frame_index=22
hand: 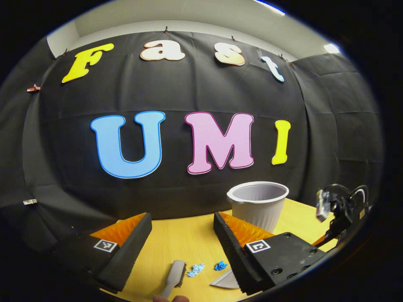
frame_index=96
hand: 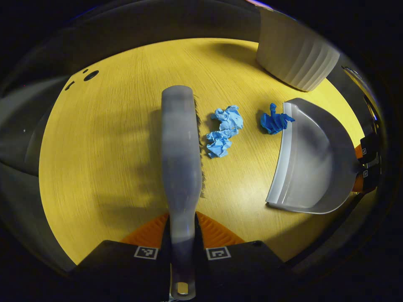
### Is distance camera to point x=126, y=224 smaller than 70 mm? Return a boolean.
False

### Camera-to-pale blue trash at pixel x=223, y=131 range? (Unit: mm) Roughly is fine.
In this image, the depth of the pale blue trash at pixel x=223, y=131 is roughly 158 mm.

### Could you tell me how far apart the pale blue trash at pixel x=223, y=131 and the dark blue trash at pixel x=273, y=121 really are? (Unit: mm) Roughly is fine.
The 3D distance between the pale blue trash at pixel x=223, y=131 and the dark blue trash at pixel x=273, y=121 comes to 80 mm.

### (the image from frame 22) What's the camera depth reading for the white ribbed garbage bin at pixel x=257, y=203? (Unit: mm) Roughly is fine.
The camera sees the white ribbed garbage bin at pixel x=257, y=203 at a depth of 267 mm.

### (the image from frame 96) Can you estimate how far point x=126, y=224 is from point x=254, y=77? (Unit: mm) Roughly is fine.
The 3D distance between point x=254, y=77 and point x=126, y=224 comes to 329 mm.

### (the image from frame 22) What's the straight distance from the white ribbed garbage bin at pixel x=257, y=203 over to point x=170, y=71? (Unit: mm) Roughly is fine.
The Euclidean distance from the white ribbed garbage bin at pixel x=257, y=203 to point x=170, y=71 measures 529 mm.

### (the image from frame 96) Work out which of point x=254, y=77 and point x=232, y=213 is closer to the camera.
When point x=254, y=77 and point x=232, y=213 are compared by distance to the camera, the closer is point x=232, y=213.

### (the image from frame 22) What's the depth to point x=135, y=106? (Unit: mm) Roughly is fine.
In camera coordinates, point x=135, y=106 has a depth of 376 mm.

